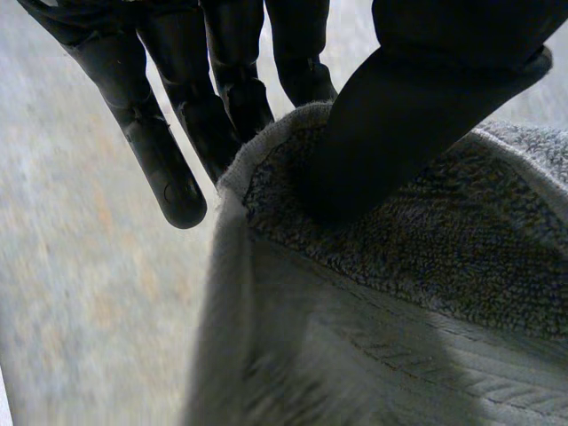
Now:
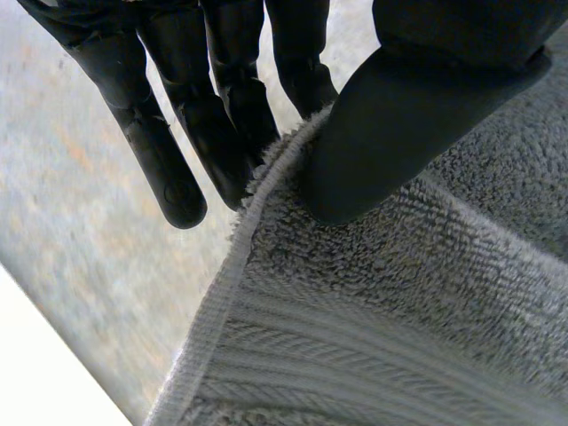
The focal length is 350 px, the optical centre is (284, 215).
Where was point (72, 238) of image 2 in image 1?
[66, 295]
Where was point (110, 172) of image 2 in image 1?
[127, 241]
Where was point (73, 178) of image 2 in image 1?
[90, 238]
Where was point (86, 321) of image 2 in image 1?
[42, 390]
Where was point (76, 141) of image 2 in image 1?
[107, 204]
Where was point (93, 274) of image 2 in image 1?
[71, 339]
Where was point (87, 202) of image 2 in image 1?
[94, 264]
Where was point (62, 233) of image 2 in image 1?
[58, 288]
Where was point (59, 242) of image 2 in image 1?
[52, 297]
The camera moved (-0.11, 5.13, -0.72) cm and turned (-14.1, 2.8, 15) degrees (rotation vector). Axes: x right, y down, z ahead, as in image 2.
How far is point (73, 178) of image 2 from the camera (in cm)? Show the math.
In image 1: (90, 238)
Lens distortion: small
Without the rotation = (90, 238) rotated by (14.1, -2.8, -15) degrees = (70, 205)
Parallax in y = 205 - 178 = 27 px
Pixels from centre = 205 - 215 = -10 px
Depth = (focal length * move down - pixels from centre * move ahead) / parallax = (350 * 5.13 - (-10) * (-0.72)) / 27 = (1795.5 - 7.2) / 27 = 1788.3 / 27 = 66.2 cm
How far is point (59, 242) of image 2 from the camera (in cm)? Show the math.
In image 1: (52, 297)
Lens distortion: small
Without the rotation = (52, 297) rotated by (14.1, -2.8, -15) degrees = (56, 270)
Parallax in y = 270 - 242 = 28 px
Pixels from centre = 270 - 215 = 55 px
Depth = (focal length * move down - pixels from centre * move ahead) / parallax = (350 * 5.13 - 55 * (-0.72)) / 28 = (1795.5 - (-39.6)) / 28 = 1835.1 / 28 = 65.5 cm
